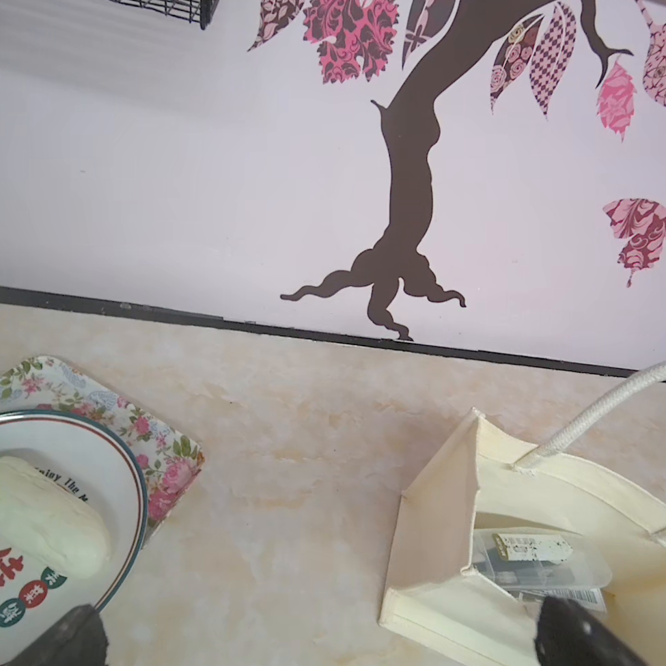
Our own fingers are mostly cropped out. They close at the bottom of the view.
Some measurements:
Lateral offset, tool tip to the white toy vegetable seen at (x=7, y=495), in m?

Roughly 0.219 meters left for the white toy vegetable seen at (x=7, y=495).

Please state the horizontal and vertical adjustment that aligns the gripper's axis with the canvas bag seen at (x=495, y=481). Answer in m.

Aligning the claw with the canvas bag seen at (x=495, y=481) in gripper coordinates takes 0.148 meters right and 0.154 meters down.

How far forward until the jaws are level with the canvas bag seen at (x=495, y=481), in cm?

Estimated 23.6 centimeters.

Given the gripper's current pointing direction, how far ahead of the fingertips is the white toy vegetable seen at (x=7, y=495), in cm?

Roughly 19.3 centimeters ahead of the tips.

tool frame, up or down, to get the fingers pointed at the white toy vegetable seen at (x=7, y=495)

To aim directly at the white toy vegetable seen at (x=7, y=495), the end effector must shift, in its own frame, down.

